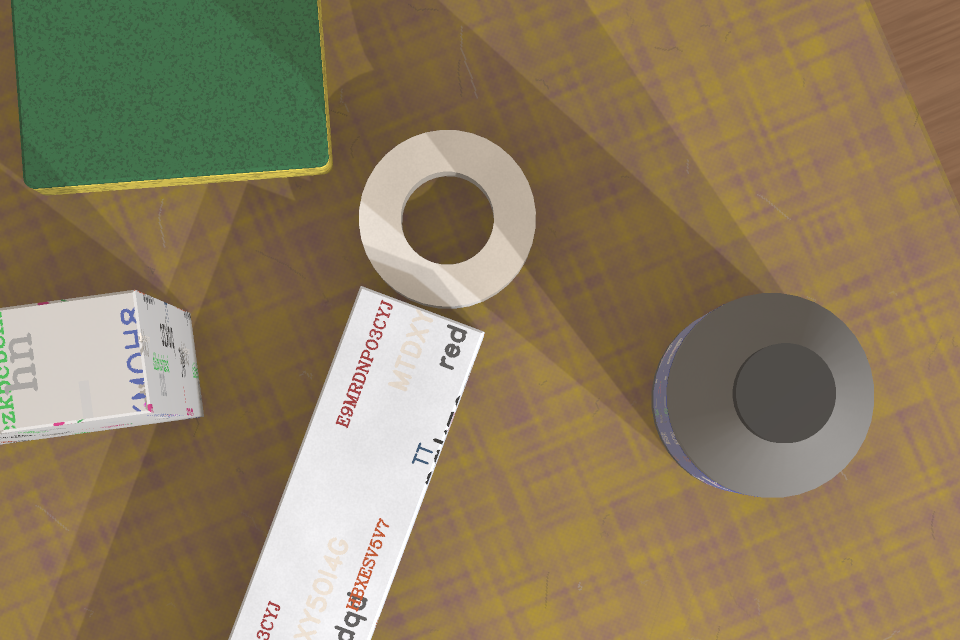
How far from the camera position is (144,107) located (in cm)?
106.2

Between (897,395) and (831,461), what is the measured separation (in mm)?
121

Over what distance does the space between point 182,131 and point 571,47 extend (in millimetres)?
141

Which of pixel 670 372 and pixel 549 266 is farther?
pixel 549 266

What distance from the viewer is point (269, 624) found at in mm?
1052

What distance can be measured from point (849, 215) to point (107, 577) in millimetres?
287

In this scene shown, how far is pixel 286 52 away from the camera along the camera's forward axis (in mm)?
1062

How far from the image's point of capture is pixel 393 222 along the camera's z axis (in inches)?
42.38

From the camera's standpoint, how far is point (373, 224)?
42.38 inches

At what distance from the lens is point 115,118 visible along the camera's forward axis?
1.062m

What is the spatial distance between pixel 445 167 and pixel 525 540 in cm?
13.2

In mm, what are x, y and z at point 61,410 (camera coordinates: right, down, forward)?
(-122, 26, 919)

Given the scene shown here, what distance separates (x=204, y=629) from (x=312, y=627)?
55mm

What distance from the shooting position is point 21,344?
0.920 meters

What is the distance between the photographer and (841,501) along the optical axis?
1.092 metres

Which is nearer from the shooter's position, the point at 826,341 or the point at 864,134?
the point at 826,341

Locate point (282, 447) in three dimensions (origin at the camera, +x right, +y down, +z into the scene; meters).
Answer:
(-0.069, 0.044, 1.093)

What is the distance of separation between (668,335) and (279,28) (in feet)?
0.564

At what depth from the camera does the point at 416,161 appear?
3.534 feet

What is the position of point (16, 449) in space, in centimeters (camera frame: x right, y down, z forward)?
(-16.1, 4.5, 109.3)

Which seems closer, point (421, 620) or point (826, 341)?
point (826, 341)
